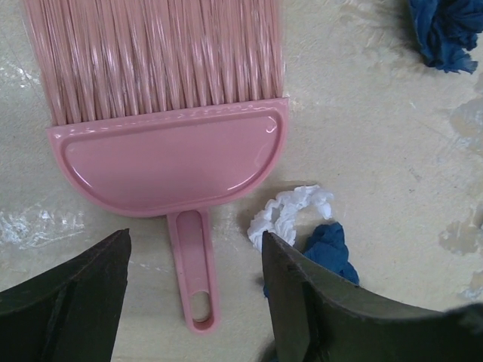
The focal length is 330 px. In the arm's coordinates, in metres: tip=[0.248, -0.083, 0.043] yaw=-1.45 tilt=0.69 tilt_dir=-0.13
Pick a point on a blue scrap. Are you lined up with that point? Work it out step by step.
Blue scrap: at (330, 245)
Spot straight below the gripper: (185, 216)
Gap right in the image ≈ 0.082 m
Gap up in the image ≈ -0.018 m
Image right, in the arm's axes = (cos(yaw), sin(yaw)) = (cos(-1.45), sin(-1.45)) = (0.121, -0.993)
Image up, in the arm's axes = (-sin(yaw), cos(yaw)) = (0.993, 0.121)
Move = gap right × image right + gap up × image up = 0.082 × (0.121, -0.993) + (-0.018) × (0.993, 0.121) = (-0.008, -0.084) m
Target = tip + move = (0.248, -0.083) + (-0.008, -0.084) = (0.240, -0.167) m
Distance to move = √((-0.008)² + (-0.084)²) = 0.084 m
Lined up (within 0.02 m)? 0.084 ≥ 0.02, so no
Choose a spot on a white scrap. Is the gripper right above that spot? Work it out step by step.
White scrap: at (288, 211)
Spot straight below the gripper: (185, 216)
Gap right in the image ≈ 0.056 m
Gap up in the image ≈ 0.003 m
Image right, in the arm's axes = (cos(yaw), sin(yaw)) = (cos(-1.45), sin(-1.45)) = (0.121, -0.993)
Image up, in the arm's axes = (-sin(yaw), cos(yaw)) = (0.993, 0.121)
Move = gap right × image right + gap up × image up = 0.056 × (0.121, -0.993) + 0.003 × (0.993, 0.121) = (0.010, -0.055) m
Target = tip + move = (0.248, -0.083) + (0.010, -0.055) = (0.258, -0.138) m
Distance to move = √(0.010² + (-0.055)²) = 0.056 m
Lined up (within 0.02 m)? 0.056 ≥ 0.02, so no
